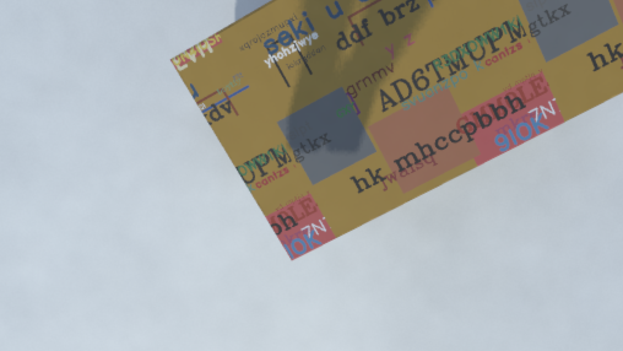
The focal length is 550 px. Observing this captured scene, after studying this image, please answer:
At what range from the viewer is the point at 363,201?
0.171 m

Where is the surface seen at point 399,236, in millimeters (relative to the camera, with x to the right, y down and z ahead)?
(44, 31, 274)

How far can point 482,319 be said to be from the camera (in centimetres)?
28.3

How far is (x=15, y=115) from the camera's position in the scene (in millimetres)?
269

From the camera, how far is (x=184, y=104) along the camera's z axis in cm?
26.3

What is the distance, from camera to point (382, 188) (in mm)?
170

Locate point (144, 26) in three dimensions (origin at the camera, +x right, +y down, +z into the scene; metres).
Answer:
(-0.077, -0.068, 0.255)

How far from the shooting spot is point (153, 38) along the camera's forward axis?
0.256m

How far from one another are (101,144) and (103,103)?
0.020 meters

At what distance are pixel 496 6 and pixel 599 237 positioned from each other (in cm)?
16.6

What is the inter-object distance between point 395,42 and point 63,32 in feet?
0.567

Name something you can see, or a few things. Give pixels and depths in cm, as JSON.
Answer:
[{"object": "box", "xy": [431, 70], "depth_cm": 16.0}]

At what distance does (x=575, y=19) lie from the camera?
0.154 metres

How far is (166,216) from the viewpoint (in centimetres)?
27.8

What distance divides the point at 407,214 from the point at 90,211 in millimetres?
159
